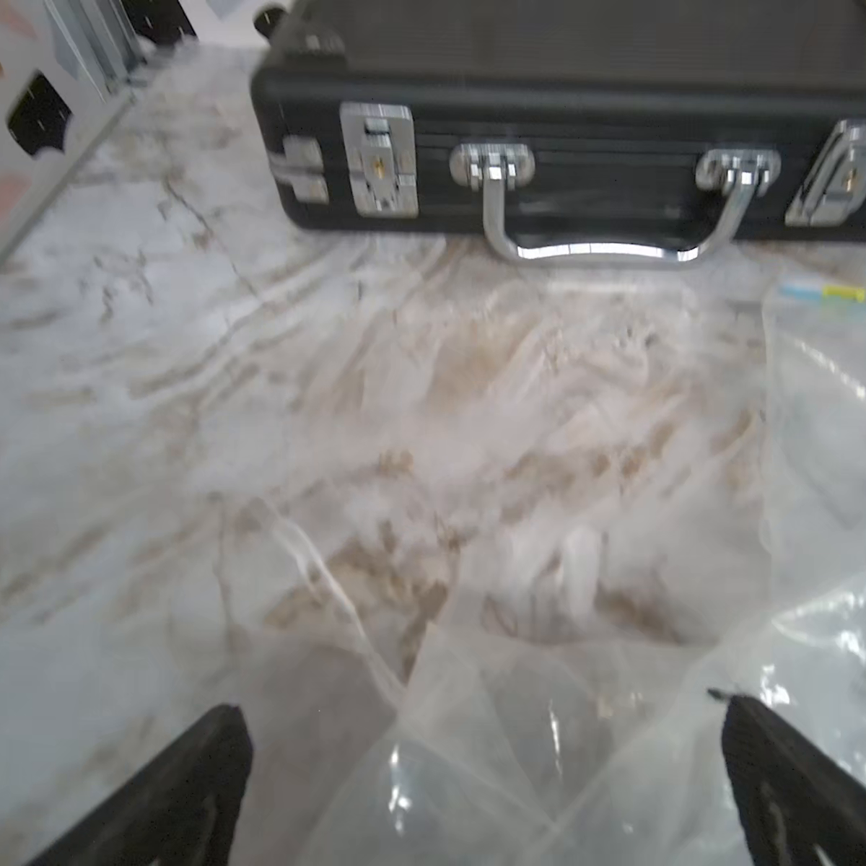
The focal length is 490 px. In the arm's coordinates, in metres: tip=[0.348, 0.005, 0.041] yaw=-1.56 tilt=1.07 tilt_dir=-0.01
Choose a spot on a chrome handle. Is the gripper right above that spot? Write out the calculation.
Chrome handle: at (491, 169)
Going straight down, the gripper lands at: (482, 743)
Gap right in the picture ≈ 0.003 m
Gap up in the picture ≈ 0.191 m
Picture right, in the arm's axes = (cos(yaw), sin(yaw)) = (cos(-1.56), sin(-1.56)) = (0.011, -1.000)
Picture up, in the arm's axes = (-sin(yaw), cos(yaw)) = (1.000, 0.011)
Move = gap right × picture right + gap up × picture up = 0.003 × (0.011, -1.000) + 0.191 × (1.000, 0.011) = (0.191, -0.001) m
Goal = tip + move = (0.348, 0.005) + (0.191, -0.001) = (0.539, 0.004) m
Distance to move = √(0.191² + (-0.001)²) = 0.191 m
Lined up (within 0.02 m)? 0.191 ≥ 0.02, so no
